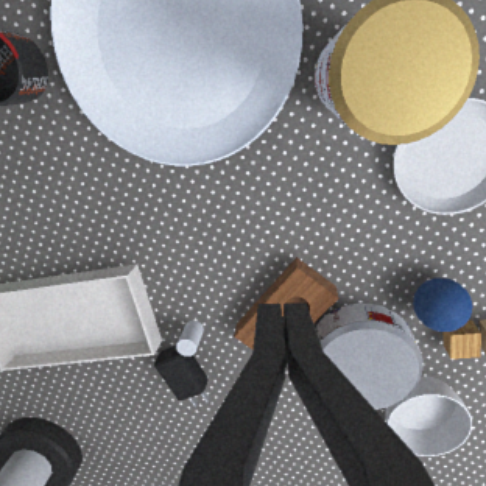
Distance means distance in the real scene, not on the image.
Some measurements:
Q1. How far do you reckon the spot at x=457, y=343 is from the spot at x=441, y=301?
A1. 5.4 cm

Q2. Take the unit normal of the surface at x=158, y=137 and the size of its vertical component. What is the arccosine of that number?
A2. 27°

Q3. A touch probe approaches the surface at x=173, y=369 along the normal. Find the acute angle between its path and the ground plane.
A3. 89°

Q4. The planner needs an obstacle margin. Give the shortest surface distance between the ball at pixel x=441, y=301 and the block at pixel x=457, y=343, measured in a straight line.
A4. 1.0 cm

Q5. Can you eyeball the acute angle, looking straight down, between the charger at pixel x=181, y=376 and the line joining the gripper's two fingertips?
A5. 63°

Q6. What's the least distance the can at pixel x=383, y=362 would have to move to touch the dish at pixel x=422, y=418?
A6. 0.6 cm

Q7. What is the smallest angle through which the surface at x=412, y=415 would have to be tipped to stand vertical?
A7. 90°

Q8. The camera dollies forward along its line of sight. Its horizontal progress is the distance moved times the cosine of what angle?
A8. 67°

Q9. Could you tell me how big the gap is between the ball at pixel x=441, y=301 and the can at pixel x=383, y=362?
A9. 1.2 cm

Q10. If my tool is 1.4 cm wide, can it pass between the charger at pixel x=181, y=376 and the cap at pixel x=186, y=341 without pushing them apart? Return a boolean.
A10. false

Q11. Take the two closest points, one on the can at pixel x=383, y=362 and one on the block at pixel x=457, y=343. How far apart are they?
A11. 2.4 cm

